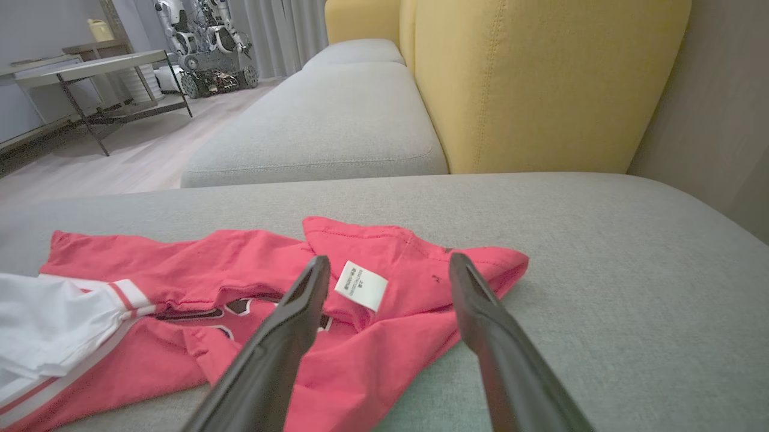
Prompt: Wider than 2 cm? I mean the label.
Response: Yep

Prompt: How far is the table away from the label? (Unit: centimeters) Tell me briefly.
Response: Around 225 cm.

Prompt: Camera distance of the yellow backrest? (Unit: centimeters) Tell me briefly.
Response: Maybe 42 cm.

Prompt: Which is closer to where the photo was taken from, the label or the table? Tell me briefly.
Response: The label.

